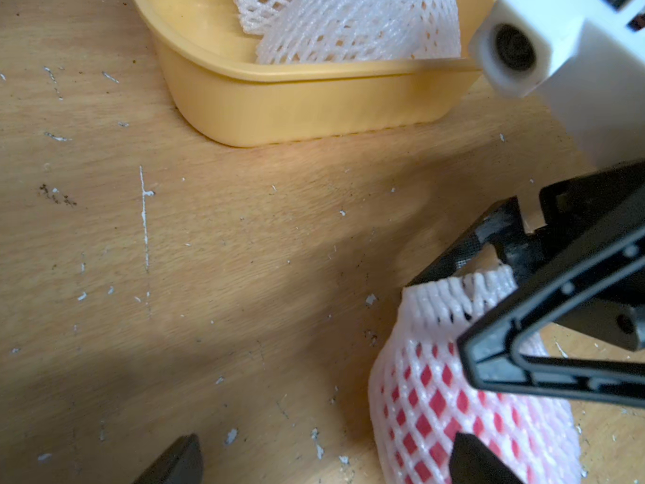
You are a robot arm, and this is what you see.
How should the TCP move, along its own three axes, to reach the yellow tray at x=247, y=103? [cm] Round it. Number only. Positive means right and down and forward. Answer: (-4, -9, 12)
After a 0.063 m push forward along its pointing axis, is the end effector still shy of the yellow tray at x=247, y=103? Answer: yes
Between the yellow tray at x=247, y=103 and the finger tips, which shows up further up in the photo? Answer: the yellow tray at x=247, y=103
